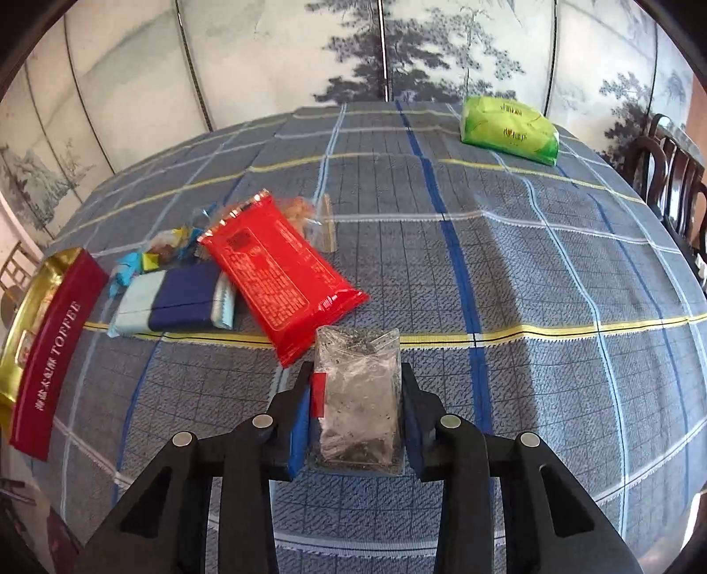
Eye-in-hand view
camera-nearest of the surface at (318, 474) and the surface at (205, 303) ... the surface at (318, 474)
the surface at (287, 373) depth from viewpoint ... 13.8 centimeters
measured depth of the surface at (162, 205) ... 27.8 centimeters
